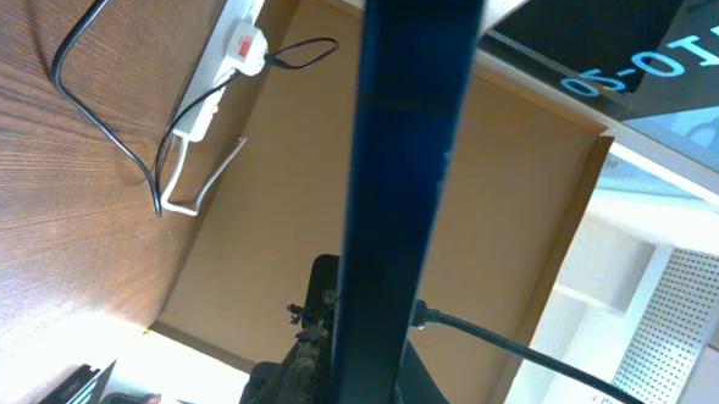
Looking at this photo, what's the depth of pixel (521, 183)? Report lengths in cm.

~92.8cm.

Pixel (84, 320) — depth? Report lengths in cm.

~46.6cm.

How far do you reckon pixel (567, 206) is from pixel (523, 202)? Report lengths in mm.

~117mm.

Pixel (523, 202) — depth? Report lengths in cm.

~93.0cm.

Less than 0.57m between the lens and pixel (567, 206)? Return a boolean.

False

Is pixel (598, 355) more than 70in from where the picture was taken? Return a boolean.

True

